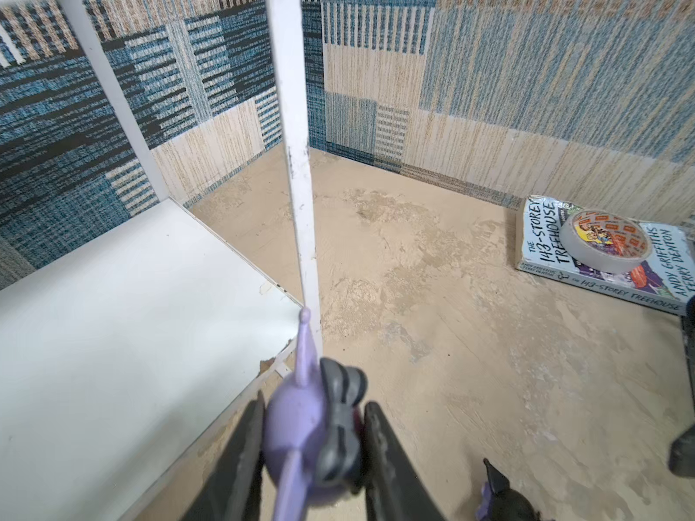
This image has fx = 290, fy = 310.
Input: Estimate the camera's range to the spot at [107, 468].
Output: roughly 13.4 cm
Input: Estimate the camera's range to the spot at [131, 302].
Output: roughly 19.4 cm
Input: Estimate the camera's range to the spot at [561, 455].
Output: roughly 29.8 cm
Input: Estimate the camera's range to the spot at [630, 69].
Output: roughly 39.9 cm
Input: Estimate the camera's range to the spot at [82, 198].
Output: roughly 39.4 cm
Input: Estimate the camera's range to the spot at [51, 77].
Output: roughly 32.0 cm
